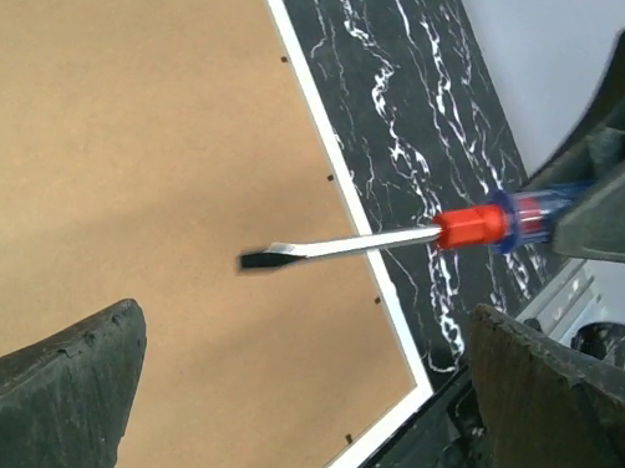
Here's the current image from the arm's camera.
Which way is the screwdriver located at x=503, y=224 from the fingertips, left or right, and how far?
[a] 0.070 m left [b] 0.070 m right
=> b
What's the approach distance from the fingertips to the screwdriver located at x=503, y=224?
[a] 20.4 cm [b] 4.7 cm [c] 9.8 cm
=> b
